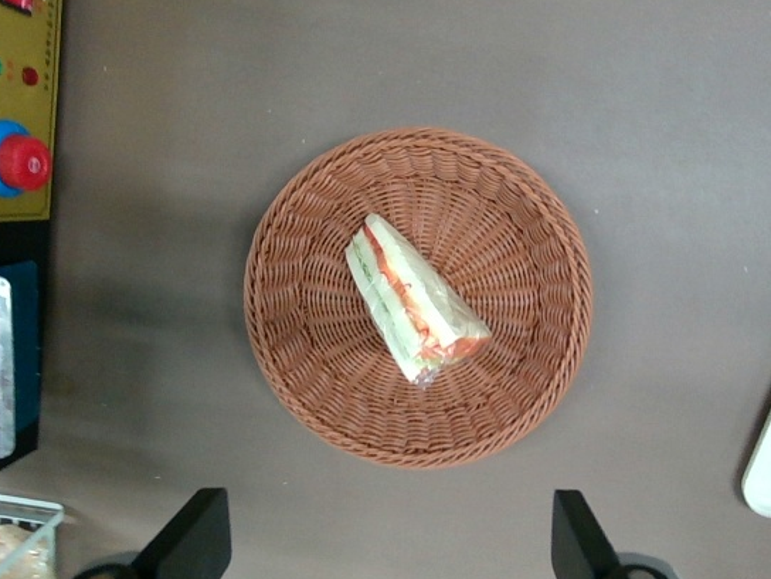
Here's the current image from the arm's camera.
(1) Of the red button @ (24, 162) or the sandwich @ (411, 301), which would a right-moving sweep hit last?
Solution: the sandwich
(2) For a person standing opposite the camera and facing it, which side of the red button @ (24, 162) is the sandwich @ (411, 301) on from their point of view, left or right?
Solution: left
